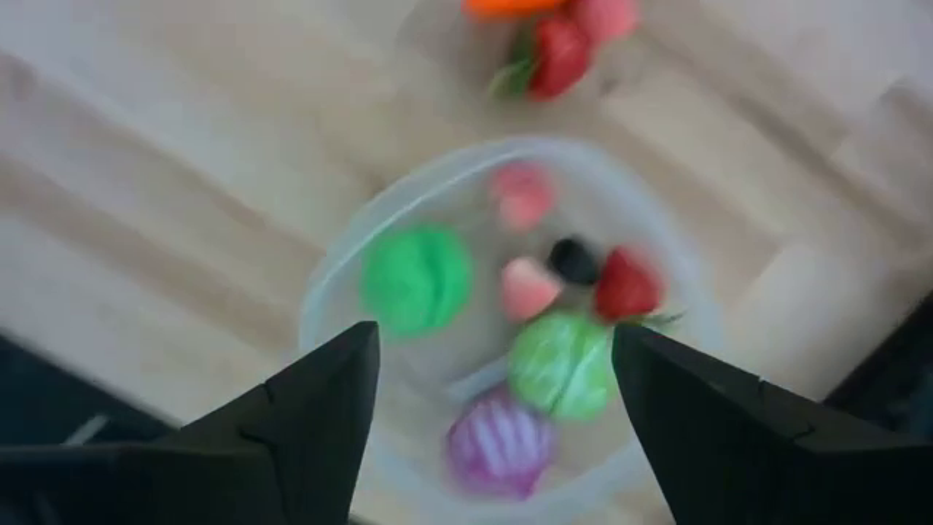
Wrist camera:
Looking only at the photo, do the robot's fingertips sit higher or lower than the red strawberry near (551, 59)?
In the photo, the robot's fingertips appear lower than the red strawberry near (551, 59).
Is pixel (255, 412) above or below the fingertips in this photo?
Pixel (255, 412) appears below the fingertips in the photo.
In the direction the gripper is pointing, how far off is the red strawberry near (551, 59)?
11.4 centimetres more.
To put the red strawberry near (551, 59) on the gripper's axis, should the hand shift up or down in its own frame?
It's up in the gripper's frame.
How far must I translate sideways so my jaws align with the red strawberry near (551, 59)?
2.4 centimetres right, roughly.
